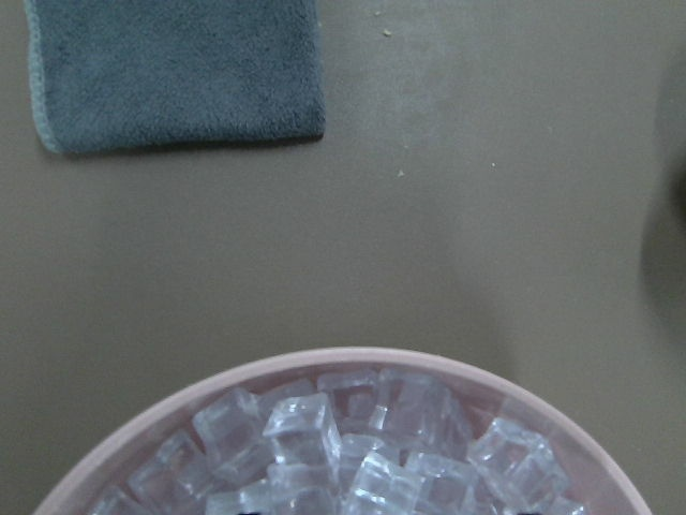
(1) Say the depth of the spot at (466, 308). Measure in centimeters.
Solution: It's roughly 24.1 cm from the lens.
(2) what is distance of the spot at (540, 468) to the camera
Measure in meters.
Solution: Somewhere near 0.167 m.
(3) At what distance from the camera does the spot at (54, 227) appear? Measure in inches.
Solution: 8.7 in, roughly.
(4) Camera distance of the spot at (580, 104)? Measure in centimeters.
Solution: Approximately 25.1 cm.
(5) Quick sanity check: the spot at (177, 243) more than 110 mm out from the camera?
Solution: Yes
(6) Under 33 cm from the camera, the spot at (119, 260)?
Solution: Yes
